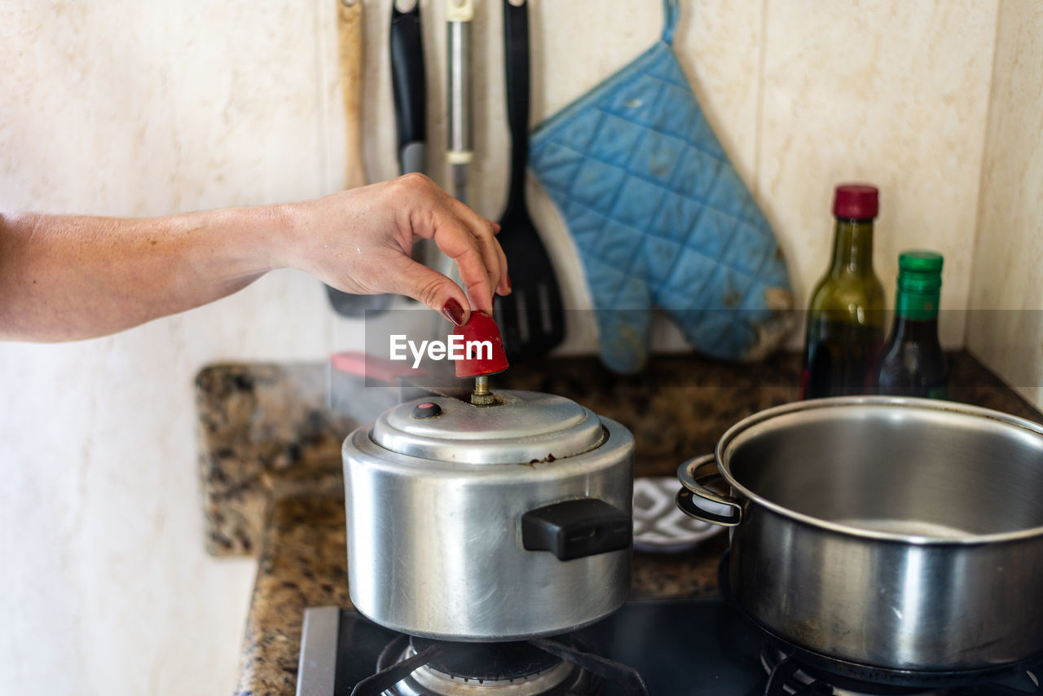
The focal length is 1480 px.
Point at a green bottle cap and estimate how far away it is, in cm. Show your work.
Pixel: (919, 284)
Edges: (917, 319), (921, 250)
Apparent span = √((921 - 917)² + (319 - 250)²) = 69 px
Real span ≈ 6.4 cm
Distance from the camera = focal length · real span / apparent span = 1480 · 6.4 / 69 = 137.3 cm
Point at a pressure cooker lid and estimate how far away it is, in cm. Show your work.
Pixel: (490, 428)
Edges: (371, 430), (603, 428)
Apparent span = √((603 - 371)² + (430 - 428)²) = 232 px
Real span ≈ 17.3 cm
Distance from the camera = focal length · real span / apparent span = 1480 · 17.3 / 232 = 110.4 cm
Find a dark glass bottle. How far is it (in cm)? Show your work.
Pixel: (847, 302)
Edges: (834, 394), (861, 186)
Apparent span = √((861 - 834)² + (394 - 186)²) = 210 px
Real span ≈ 21.7 cm
Distance from the camera = focal length · real span / apparent span = 1480 · 21.7 / 210 = 152.9 cm
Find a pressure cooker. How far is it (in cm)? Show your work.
Pixel: (488, 516)
Edges: (349, 524), (630, 509)
Apparent span = √((630 - 349)² + (524 - 509)²) = 281 px
Real span ≈ 20.6 cm
Distance from the camera = focal length · real span / apparent span = 1480 · 20.6 / 281 = 108.5 cm
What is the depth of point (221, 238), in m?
1.344
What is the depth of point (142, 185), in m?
1.550
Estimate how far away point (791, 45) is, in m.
1.560
